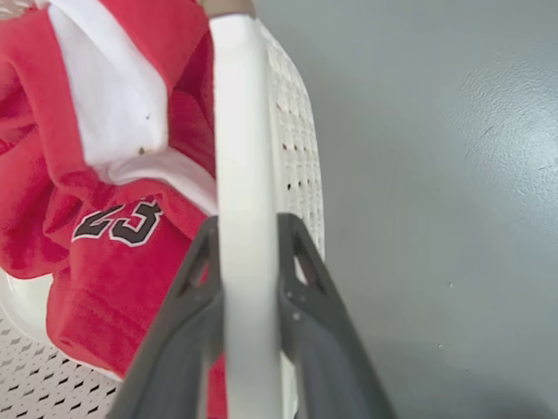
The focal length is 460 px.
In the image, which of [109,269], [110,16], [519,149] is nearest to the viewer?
[110,16]

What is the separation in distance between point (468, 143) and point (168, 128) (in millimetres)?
279

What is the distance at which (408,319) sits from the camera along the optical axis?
15.16 inches

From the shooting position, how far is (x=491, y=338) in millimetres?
368

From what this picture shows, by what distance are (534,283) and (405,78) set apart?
181 mm

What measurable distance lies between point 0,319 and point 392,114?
321 mm

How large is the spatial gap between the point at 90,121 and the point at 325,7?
29.9cm

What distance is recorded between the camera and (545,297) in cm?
35.4

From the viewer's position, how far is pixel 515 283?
0.359m

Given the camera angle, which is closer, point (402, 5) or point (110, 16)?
point (110, 16)

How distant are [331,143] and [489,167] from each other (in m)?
0.120

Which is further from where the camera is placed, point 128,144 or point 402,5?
point 402,5

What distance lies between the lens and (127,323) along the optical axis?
0.469 ft

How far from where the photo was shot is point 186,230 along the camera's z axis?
0.147m

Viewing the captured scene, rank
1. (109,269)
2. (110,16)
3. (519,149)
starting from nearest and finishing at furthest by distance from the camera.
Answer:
(110,16) < (109,269) < (519,149)

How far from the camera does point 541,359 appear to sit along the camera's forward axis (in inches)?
14.16

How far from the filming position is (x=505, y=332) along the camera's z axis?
365 mm

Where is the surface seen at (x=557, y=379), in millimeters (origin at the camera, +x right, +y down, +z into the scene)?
(206, 126, 358)

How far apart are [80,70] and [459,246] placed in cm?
32.2

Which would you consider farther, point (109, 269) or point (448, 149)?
point (448, 149)

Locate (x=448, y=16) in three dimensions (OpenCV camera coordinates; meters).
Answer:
(0.127, -0.145, 0.347)

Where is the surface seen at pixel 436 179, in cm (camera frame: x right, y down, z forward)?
(12.2, -2.3, 36.7)

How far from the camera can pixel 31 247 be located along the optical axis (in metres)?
0.193
